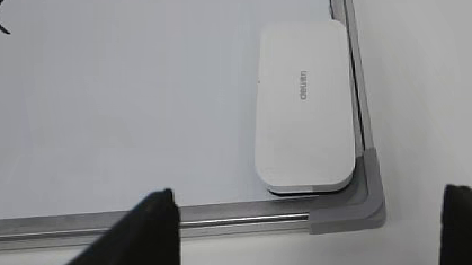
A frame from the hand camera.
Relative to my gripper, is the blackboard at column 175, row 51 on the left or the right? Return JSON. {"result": "left"}
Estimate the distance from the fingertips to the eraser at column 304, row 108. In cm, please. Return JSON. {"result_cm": 22.7}
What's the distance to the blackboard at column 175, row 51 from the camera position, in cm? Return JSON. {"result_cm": 41.6}
